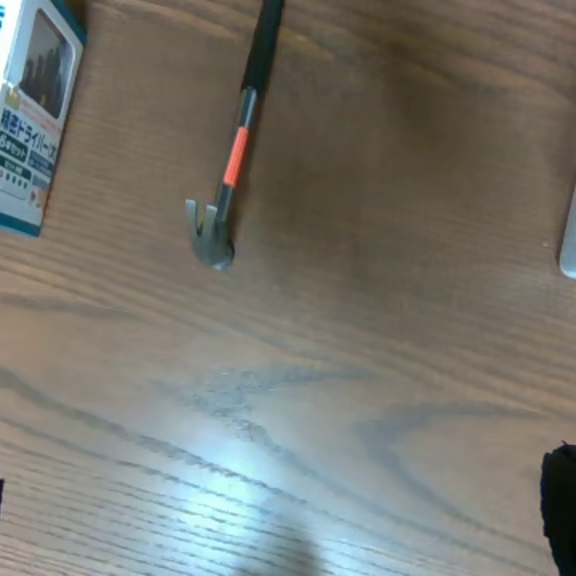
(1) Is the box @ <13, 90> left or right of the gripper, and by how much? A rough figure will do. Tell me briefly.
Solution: 0.13m left, more or less.
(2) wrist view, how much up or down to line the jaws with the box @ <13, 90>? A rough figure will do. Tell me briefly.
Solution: Nudge it 0.05m up.
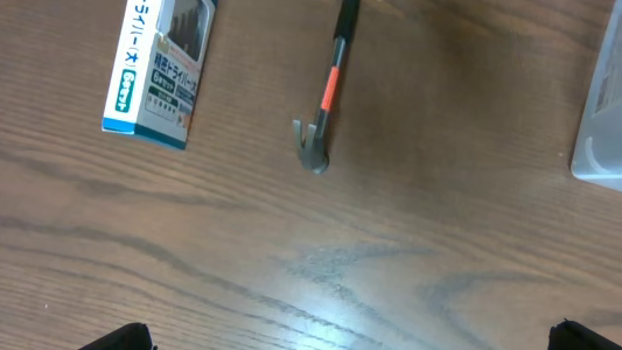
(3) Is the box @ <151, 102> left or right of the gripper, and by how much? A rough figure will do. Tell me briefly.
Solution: 0.14m left, more or less.
